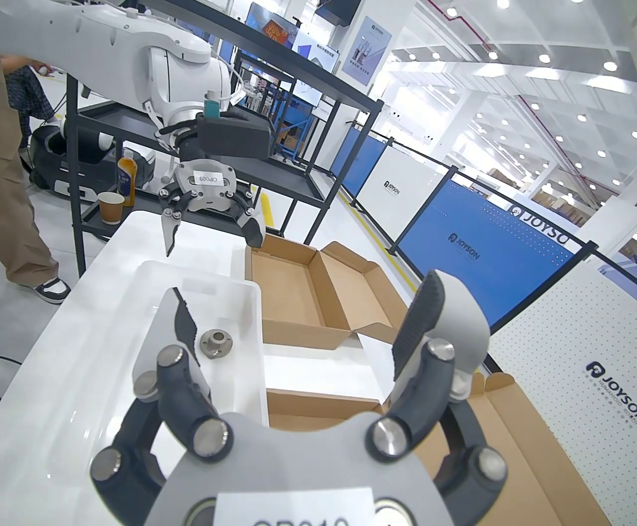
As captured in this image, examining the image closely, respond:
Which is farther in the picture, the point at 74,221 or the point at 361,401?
the point at 74,221

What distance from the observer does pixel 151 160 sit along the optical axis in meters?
1.235

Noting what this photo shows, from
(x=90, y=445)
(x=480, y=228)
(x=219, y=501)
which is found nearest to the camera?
(x=219, y=501)

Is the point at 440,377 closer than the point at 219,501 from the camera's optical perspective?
No

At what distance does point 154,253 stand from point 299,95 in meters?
2.375

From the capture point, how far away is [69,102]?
0.489 metres

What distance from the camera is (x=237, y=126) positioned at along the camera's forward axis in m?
0.226

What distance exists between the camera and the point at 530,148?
4851 millimetres

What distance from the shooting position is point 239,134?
0.231 metres

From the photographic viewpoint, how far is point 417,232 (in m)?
2.539

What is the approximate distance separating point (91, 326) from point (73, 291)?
0.072m

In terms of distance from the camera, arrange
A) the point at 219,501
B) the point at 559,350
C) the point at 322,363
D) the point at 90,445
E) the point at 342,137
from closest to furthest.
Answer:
the point at 219,501 < the point at 90,445 < the point at 322,363 < the point at 559,350 < the point at 342,137

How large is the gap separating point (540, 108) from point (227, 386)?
5.921 m

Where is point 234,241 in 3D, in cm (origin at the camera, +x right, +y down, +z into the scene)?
(-21.1, -3.4, 62.0)

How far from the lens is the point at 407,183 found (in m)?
2.613

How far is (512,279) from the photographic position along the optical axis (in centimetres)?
176.4

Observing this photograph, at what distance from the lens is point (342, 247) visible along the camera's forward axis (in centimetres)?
76.0

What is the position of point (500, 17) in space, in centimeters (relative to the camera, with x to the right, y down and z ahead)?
(236.8, -303.6, 271.5)

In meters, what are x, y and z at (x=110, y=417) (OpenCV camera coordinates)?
(-0.240, 0.191, 0.262)

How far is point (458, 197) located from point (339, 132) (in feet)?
5.973

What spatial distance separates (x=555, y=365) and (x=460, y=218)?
1.303m

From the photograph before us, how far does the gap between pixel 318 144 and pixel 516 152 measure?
620.2 centimetres

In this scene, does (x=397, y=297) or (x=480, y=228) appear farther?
(x=480, y=228)
